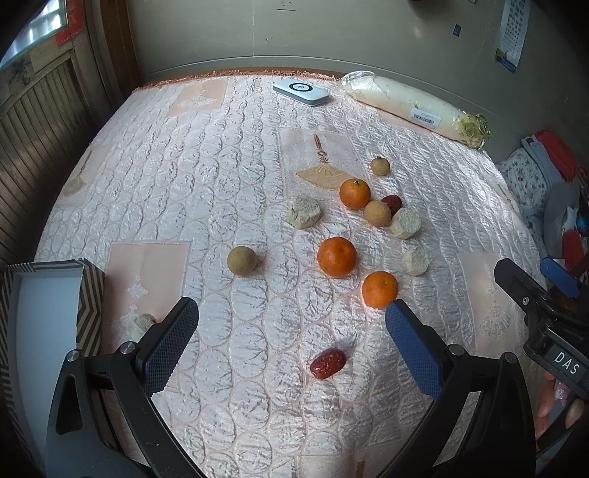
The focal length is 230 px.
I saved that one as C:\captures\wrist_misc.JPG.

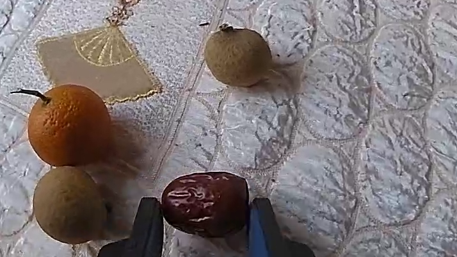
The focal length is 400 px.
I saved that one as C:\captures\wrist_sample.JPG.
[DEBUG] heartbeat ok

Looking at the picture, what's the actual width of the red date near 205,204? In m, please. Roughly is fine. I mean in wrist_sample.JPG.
Somewhere near 0.03 m.
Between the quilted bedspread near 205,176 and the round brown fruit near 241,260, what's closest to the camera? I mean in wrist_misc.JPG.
That's the round brown fruit.
